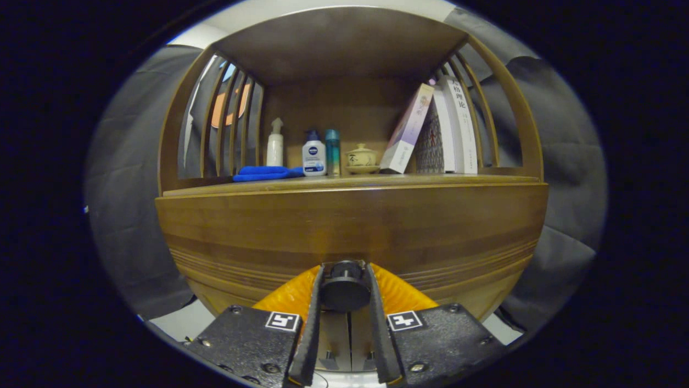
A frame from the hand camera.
Prompt: Let me know whether the countertop at (343, 183) is farther from the camera than 6 cm.
Response: yes

Prompt: What's the range from the camera to the teal bottle at (332, 153)? Give it in cm.
Response: 46.1 cm

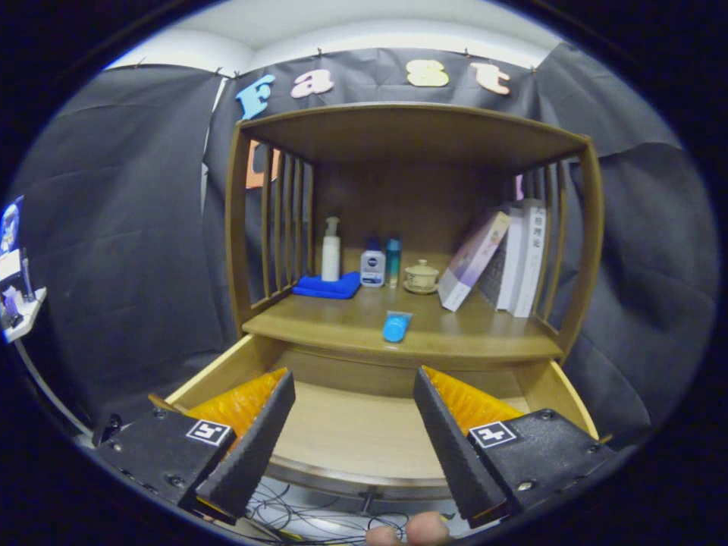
Prompt: Let me know whether the countertop at (475, 334) is farther from the camera than 20 cm.
Response: yes

Prompt: What's the range from the camera to pixel (356, 376)? Give it in cm.
Response: 40.5 cm

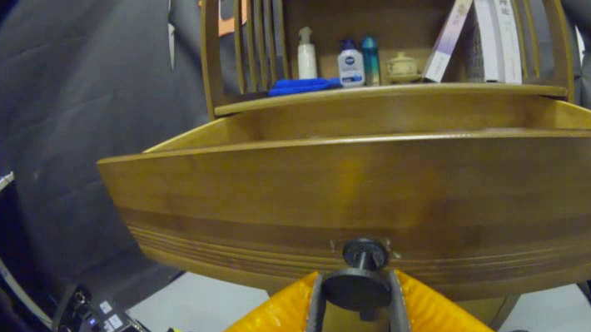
Prompt: Let me know whether the small lidded pot at (402, 66) is farther from the camera than 30 cm.
Response: yes

Prompt: What's the range from the camera to the small white-and-blue bottle at (351, 66)? Give it in cm.
Response: 59.9 cm

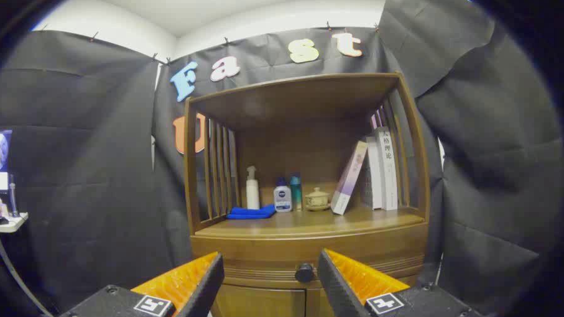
Prompt: Let me know whether the wooden cabinet at (303, 234) is farther from the camera than 76 cm.
Response: no

Prompt: What's the range from the camera to the small ceramic pot at (316, 199)? Give it in cm.
Response: 64.6 cm

